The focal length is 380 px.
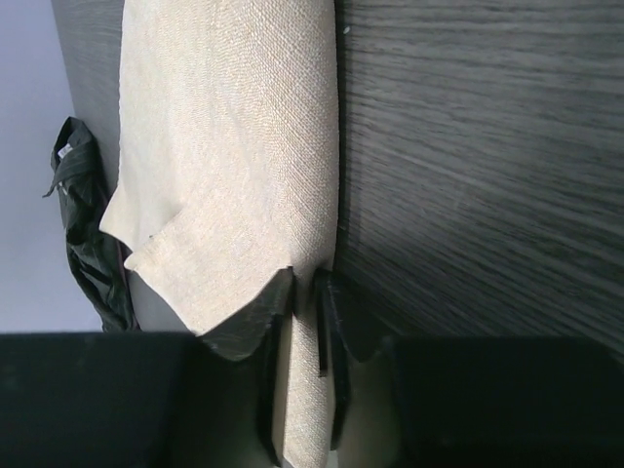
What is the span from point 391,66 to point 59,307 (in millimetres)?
963

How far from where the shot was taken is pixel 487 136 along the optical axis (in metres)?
0.087

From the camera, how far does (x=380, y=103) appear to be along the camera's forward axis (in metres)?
0.110

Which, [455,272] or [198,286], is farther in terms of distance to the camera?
[198,286]

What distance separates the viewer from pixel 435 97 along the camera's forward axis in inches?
3.75

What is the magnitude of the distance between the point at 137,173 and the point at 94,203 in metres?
0.235

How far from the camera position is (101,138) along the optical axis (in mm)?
488

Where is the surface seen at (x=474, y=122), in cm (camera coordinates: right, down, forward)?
(3.8, -2.6, 8.9)

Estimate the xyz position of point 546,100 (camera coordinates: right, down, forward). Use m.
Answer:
(0.047, -0.027, 0.076)

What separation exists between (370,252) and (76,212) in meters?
0.519

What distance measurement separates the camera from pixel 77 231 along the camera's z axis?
0.497 meters

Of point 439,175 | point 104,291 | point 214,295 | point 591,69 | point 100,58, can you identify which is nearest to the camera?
point 591,69

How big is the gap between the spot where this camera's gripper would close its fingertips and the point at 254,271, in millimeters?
51

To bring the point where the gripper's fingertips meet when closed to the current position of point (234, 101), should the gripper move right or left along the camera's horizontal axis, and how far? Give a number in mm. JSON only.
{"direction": "left", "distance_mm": 32}

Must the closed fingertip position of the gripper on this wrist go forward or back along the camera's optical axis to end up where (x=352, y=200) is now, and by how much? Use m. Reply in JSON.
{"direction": "back", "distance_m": 0.020}

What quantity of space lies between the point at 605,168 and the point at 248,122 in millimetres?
127

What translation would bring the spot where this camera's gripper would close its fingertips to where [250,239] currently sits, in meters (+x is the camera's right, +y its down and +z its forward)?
(-0.029, -0.015, 0.042)

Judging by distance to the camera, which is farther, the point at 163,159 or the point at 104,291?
the point at 104,291

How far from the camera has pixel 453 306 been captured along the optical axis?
0.349ft

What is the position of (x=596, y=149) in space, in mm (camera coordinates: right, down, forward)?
(53, -16, 71)

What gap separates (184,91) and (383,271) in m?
0.166

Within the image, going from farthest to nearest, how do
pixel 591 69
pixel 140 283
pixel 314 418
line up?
pixel 140 283
pixel 314 418
pixel 591 69

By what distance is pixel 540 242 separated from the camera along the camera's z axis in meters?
0.083

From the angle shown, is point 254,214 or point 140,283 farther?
point 140,283

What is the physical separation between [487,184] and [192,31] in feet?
0.557

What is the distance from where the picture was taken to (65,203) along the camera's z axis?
58.3cm

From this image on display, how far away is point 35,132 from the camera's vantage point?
672mm
